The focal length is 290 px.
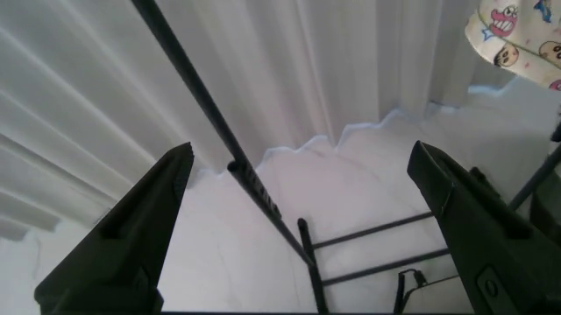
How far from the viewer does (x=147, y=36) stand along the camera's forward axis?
87.6 cm

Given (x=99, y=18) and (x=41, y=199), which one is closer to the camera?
(x=99, y=18)

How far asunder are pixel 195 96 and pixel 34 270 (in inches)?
64.77

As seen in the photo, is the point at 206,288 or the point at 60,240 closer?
the point at 206,288

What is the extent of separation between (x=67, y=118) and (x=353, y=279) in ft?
3.88

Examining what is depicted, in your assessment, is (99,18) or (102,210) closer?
(99,18)

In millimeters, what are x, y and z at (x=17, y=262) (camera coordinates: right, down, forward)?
(-1350, 535, 1489)

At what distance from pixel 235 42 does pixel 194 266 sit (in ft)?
3.01

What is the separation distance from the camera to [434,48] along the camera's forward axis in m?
1.01

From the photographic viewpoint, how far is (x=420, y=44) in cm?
103.1

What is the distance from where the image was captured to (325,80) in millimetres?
1121

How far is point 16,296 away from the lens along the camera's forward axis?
137.0cm

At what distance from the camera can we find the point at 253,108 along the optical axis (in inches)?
47.58

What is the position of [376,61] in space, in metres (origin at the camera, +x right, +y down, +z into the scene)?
(0.381, -0.372, 1.072)

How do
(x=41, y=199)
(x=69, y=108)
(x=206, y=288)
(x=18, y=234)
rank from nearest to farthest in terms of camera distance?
(x=69, y=108), (x=206, y=288), (x=41, y=199), (x=18, y=234)

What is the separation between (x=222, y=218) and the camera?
131.4cm

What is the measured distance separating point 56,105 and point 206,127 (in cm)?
52.4

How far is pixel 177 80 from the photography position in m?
1.02

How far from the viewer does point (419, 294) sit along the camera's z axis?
2.403ft

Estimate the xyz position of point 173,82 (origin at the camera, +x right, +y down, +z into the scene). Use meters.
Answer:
(-0.371, -0.279, 1.029)

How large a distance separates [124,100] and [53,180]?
1.919 feet

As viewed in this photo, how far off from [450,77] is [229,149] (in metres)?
1.11

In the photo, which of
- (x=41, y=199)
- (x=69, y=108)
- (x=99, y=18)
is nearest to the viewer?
(x=99, y=18)
